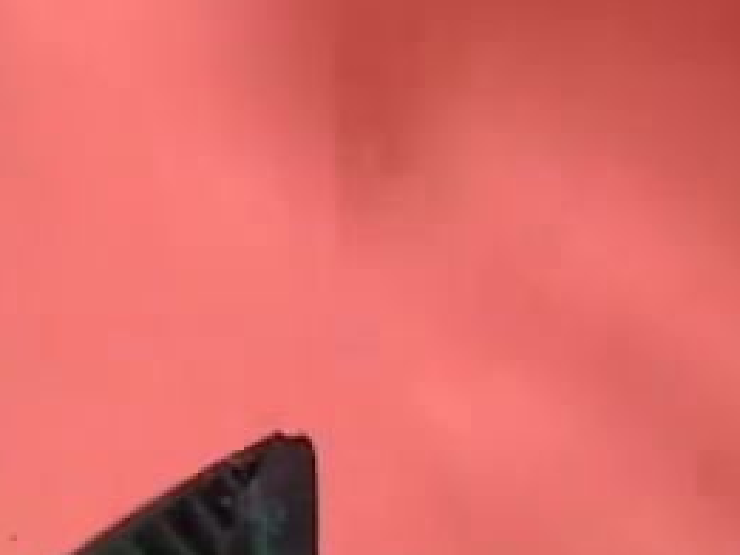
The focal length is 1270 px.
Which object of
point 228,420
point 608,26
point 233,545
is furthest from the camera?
point 228,420

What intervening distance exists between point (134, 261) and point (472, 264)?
45 mm

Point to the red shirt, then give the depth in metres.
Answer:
[381, 100], 0.156 metres

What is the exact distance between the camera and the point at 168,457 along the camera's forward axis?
0.566ft

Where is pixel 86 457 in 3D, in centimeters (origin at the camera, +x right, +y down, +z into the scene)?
(-3.9, 2.5, 17.7)

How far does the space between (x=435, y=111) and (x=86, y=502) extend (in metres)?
0.07

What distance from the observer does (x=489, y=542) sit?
16.8 centimetres

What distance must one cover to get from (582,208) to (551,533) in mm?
44

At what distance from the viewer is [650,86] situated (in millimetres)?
149

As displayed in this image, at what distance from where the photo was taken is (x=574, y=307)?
156 millimetres

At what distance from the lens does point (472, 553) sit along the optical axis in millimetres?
170

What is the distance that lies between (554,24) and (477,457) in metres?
0.06

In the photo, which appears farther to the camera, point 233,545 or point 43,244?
point 43,244

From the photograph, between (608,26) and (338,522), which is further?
(338,522)

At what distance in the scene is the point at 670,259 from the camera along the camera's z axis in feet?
0.50

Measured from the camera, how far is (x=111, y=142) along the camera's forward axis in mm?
168

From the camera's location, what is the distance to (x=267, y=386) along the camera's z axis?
0.17 metres

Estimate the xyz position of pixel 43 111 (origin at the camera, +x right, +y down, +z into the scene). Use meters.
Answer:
(-0.043, -0.022, 0.171)
